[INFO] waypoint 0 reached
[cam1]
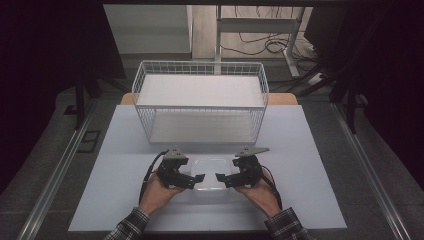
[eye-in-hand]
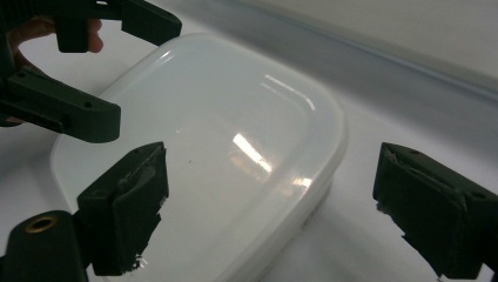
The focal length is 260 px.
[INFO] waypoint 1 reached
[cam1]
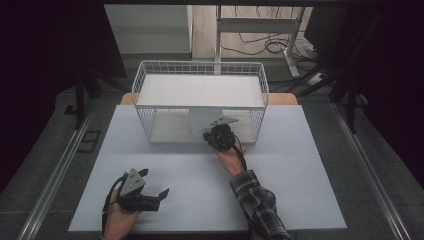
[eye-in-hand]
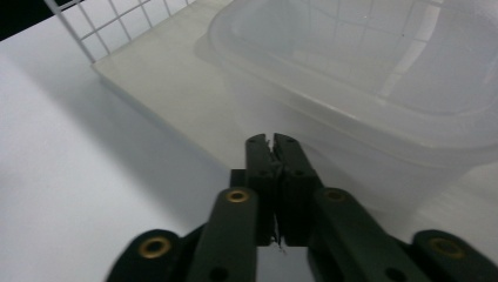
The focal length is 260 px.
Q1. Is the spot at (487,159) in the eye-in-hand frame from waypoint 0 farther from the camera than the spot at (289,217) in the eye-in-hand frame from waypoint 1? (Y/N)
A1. Y

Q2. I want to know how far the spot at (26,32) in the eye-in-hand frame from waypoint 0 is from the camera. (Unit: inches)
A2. approximately 6.3 inches

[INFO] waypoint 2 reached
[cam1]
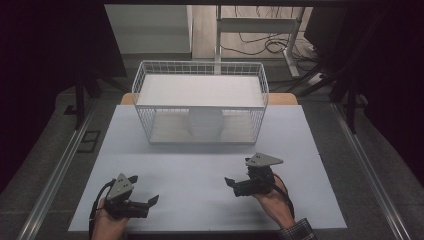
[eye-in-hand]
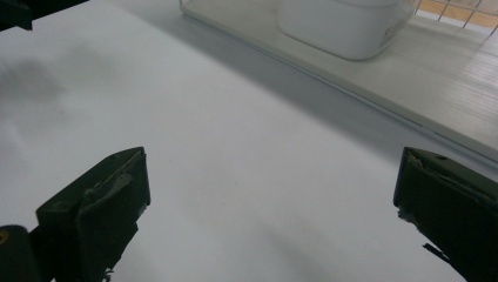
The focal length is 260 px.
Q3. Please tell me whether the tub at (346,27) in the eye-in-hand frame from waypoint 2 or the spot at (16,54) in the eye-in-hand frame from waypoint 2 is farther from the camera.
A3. the spot at (16,54) in the eye-in-hand frame from waypoint 2

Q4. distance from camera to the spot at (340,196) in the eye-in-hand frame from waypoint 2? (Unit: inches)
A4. approximately 7.1 inches

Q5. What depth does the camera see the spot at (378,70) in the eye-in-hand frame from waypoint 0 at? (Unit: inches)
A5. approximately 7.4 inches

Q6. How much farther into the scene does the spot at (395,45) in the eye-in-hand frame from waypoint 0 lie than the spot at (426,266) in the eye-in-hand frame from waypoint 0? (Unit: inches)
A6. approximately 2.1 inches

